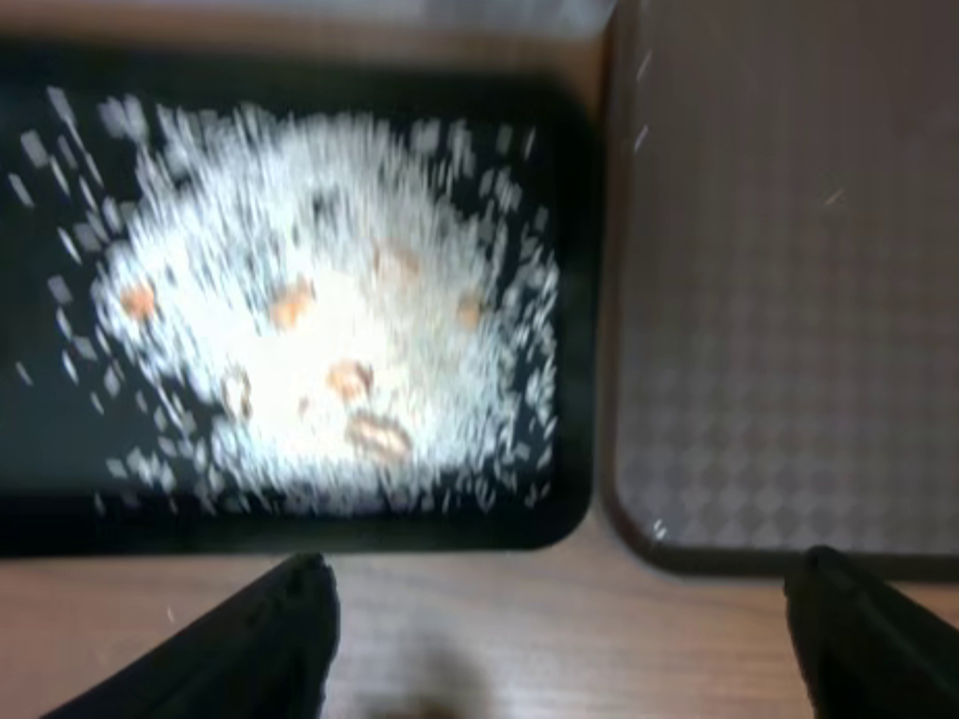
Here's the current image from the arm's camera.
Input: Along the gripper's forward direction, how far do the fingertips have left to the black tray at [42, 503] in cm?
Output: 13.5
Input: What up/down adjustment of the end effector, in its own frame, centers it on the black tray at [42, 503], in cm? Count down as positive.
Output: 9.7
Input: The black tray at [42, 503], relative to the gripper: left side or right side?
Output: left
